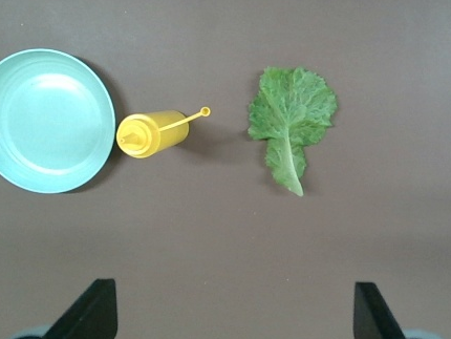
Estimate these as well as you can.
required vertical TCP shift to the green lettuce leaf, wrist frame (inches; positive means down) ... -2.4
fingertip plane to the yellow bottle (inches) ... 10.4
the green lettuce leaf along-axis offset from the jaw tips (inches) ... 15.3
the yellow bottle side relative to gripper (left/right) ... left
